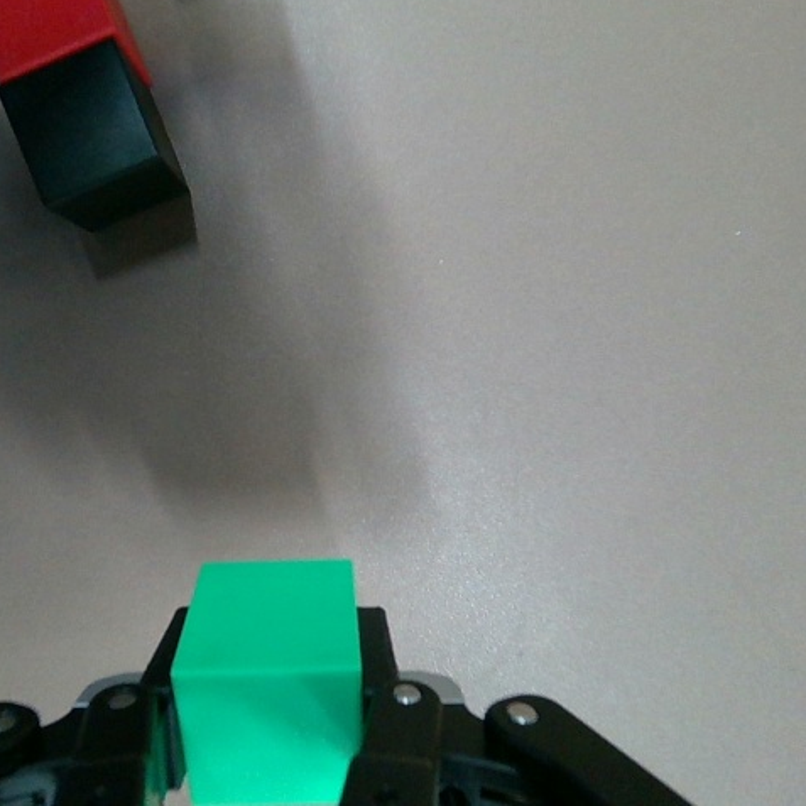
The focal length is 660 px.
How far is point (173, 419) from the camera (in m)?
0.212
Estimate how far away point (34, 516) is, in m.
0.215
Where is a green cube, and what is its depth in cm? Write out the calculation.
Pixel: (269, 653)
Edge pixels: (173, 686), (361, 680)
Apparent size = √((361 - 173)² + (686 - 680)²) = 188 px
Physical size ≈ 3.4 cm
Depth = focal length × physical size / apparent size = 660 × 3.4 / 188 = 11.9 cm
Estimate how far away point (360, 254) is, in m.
0.207
